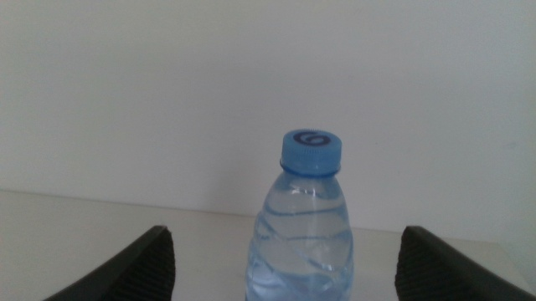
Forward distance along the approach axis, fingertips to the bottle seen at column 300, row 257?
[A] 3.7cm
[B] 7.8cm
[B] 7.8cm
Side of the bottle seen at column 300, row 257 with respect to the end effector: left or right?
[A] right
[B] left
[A] right
